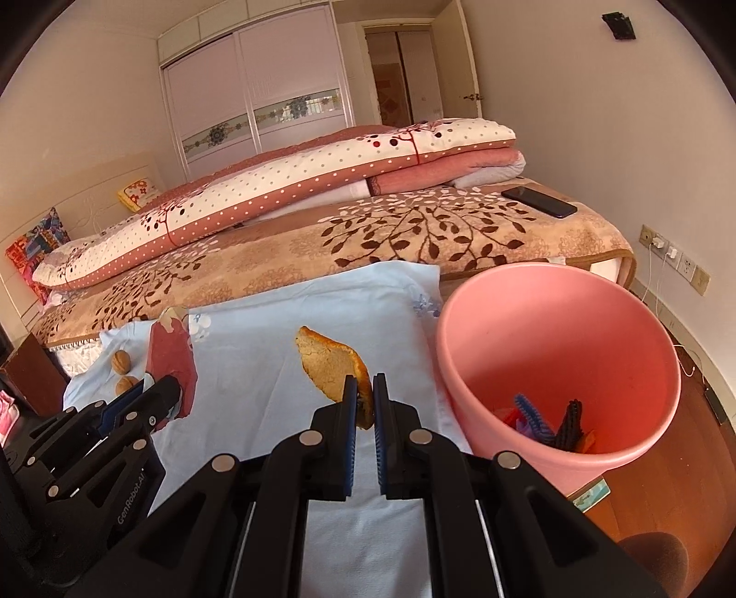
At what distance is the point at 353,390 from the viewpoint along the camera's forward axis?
0.11 meters

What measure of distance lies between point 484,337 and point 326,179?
443mm

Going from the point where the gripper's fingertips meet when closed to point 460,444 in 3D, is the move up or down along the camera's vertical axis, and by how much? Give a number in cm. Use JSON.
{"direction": "down", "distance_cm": 4.8}

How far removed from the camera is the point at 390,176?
21.68 inches

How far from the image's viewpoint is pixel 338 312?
0.30 meters

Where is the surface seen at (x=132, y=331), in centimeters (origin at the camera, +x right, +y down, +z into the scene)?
(-36.0, 2.9, 32.8)

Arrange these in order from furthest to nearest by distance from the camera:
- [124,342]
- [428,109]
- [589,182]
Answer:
[428,109], [589,182], [124,342]

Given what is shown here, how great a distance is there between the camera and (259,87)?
5.878 feet

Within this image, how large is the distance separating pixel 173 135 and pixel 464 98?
2.85 metres

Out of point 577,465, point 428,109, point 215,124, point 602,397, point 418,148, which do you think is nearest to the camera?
point 577,465

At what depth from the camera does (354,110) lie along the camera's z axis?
6.789ft

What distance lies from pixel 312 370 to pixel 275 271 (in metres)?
0.30

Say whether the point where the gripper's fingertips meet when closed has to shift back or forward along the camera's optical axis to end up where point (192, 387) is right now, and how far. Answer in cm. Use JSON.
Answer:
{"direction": "forward", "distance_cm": 2.6}

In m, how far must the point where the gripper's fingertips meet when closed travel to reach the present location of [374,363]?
0.11

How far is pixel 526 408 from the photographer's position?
23.5 cm

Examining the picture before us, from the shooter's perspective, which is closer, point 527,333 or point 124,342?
point 527,333

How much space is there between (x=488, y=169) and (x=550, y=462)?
62.4 cm

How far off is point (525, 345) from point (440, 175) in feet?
1.40

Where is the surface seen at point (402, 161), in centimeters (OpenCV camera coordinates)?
(7.5, -30.8, 51.7)

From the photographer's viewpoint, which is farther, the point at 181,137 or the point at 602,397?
the point at 181,137

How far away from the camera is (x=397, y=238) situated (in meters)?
0.41

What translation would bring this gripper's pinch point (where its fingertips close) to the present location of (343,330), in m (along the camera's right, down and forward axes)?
(-0.023, -0.018, 0.153)

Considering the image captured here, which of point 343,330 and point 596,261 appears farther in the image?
point 596,261

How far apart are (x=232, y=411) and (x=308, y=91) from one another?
103.17 inches

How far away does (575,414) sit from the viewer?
0.23m

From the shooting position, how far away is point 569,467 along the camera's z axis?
0.11m

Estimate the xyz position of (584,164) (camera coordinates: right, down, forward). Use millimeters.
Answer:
(1169, -790, 1016)
